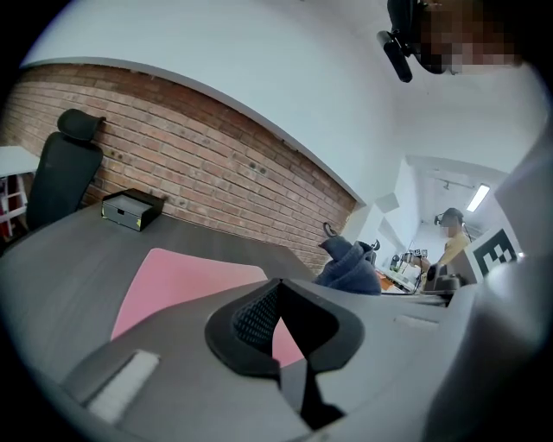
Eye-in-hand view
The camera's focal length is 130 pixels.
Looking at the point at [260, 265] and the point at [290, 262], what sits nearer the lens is the point at [260, 265].
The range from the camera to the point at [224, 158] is 660mm.
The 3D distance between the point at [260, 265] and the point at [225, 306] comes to 575mm.
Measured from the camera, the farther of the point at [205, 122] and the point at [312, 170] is the point at [312, 170].
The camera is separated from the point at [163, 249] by 370mm.
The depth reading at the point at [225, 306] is 61mm.
